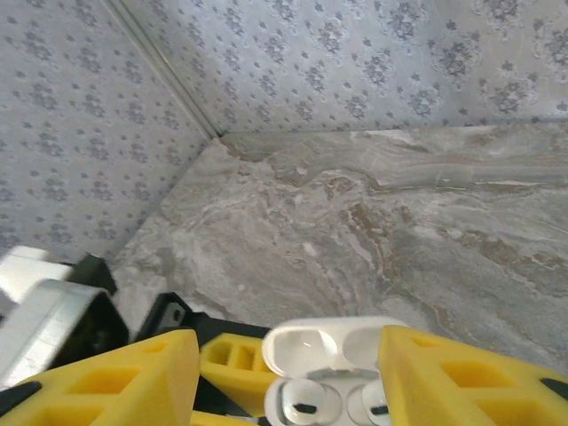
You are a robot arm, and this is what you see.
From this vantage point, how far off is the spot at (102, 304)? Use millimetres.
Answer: About 120 mm.
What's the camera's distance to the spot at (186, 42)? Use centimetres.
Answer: About 71.1 cm.
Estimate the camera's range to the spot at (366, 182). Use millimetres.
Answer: About 527 mm.
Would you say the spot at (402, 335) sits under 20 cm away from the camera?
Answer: Yes.
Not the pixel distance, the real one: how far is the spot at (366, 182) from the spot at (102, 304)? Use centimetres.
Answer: About 45.5 cm.
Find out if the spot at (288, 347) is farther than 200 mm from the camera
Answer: No.
